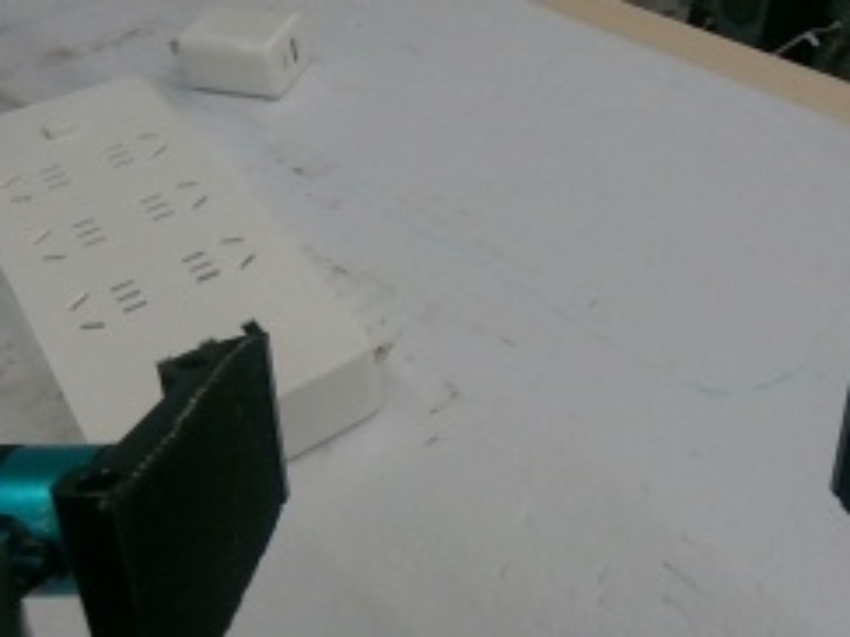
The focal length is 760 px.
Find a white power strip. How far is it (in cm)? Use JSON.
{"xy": [148, 257], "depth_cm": 26.1}
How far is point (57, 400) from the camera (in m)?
0.258
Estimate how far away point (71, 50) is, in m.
0.418
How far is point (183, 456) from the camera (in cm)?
8.4
